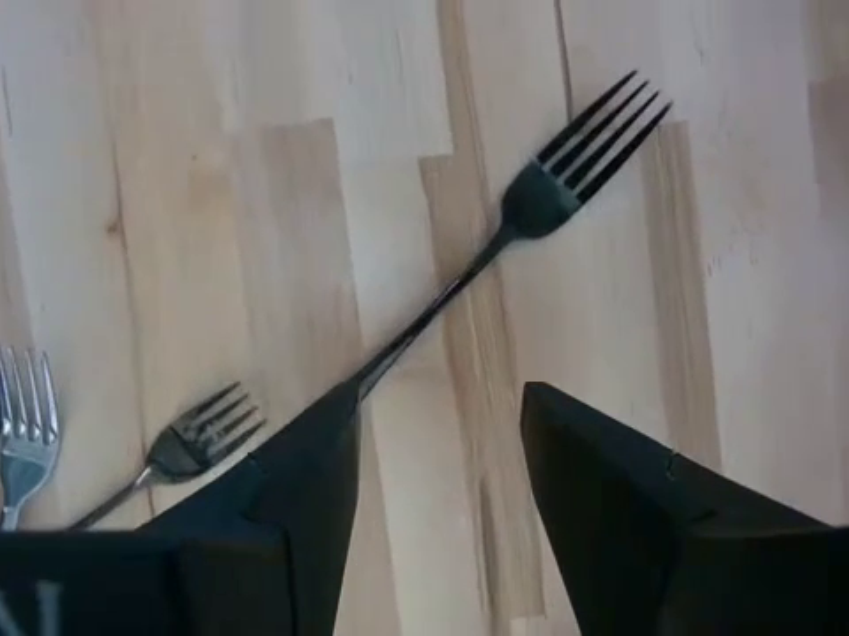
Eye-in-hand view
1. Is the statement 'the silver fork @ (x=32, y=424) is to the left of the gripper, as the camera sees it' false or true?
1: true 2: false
1
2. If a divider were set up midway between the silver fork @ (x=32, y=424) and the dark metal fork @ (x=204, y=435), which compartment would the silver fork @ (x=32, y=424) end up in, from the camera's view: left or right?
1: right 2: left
2
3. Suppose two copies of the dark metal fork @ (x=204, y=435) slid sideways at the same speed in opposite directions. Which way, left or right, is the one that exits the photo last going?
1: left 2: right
2
